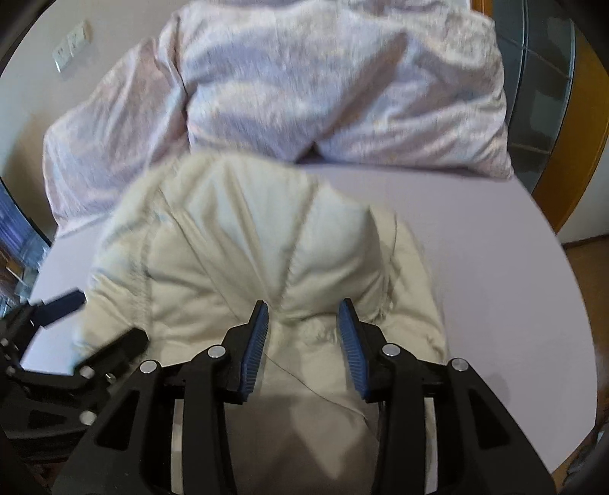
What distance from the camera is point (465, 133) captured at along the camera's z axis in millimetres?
268

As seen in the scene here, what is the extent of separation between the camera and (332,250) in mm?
117

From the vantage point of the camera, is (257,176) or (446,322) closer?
(257,176)

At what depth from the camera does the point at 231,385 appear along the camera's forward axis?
0.062 metres

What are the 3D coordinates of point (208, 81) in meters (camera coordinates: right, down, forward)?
(-0.158, -0.272, 0.290)

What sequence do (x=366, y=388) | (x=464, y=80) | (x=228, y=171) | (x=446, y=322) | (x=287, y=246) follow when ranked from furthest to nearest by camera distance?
(x=464, y=80)
(x=446, y=322)
(x=228, y=171)
(x=287, y=246)
(x=366, y=388)

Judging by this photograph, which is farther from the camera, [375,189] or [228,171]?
[375,189]

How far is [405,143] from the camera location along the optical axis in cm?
29.6

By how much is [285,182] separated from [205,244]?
6.2cm

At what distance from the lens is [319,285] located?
0.123 m

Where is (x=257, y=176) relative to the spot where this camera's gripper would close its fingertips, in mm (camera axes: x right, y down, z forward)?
(-31, -82, 15)

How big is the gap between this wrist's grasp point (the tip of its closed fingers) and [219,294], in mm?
52

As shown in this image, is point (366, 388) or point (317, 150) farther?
point (317, 150)

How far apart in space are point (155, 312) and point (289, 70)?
1.043ft

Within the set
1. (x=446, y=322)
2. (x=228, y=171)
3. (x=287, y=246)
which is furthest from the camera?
(x=446, y=322)

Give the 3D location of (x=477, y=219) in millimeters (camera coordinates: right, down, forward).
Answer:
(245, -40, 264)

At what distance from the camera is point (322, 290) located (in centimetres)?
12.3

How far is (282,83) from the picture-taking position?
0.270 metres

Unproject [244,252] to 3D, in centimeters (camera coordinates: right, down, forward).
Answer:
(-3.5, 0.3, 13.4)

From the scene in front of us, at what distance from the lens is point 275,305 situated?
13.1 centimetres

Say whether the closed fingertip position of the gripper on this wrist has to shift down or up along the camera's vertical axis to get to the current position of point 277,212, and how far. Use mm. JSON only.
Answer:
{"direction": "up", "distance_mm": 56}

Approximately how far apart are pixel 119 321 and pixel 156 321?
31 millimetres

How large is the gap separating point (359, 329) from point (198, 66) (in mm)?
417

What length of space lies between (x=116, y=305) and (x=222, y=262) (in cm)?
8.6

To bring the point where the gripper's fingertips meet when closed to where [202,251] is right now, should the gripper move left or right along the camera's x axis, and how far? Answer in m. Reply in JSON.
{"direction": "left", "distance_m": 0.062}

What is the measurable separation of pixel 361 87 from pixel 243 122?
0.176 meters

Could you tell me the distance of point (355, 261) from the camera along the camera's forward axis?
11.9cm
